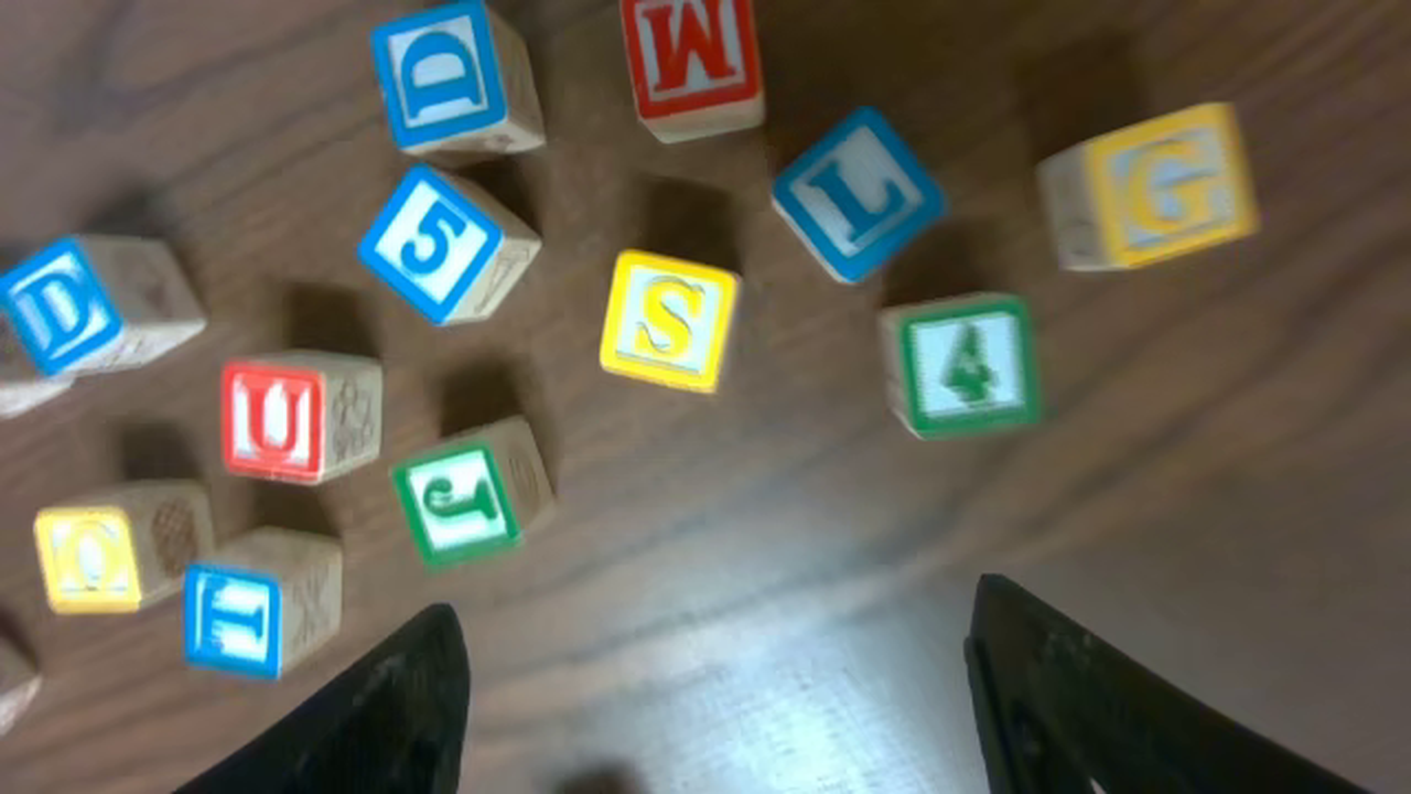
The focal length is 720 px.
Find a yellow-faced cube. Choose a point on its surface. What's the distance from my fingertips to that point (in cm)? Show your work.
Where the fingertips would meet: at (696, 656), depth: about 9.5 cm
Yellow-faced cube: at (673, 296), depth: about 17.7 cm
Forward = object depth - fingertip depth = 17.7 - 9.5 = 8.2 cm
Right of the fingertips: about -0.6 cm
Down from the fingertips: about -5.9 cm
Straight-line distance = sqrt(forward^2 + right^2 + down^2) = sqrt(8.2^2 + (-0.6)^2 + (-5.9)^2) = 10.1 cm
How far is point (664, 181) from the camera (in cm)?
20.3
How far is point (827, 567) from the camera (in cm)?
21.4
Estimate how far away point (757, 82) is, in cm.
16.7
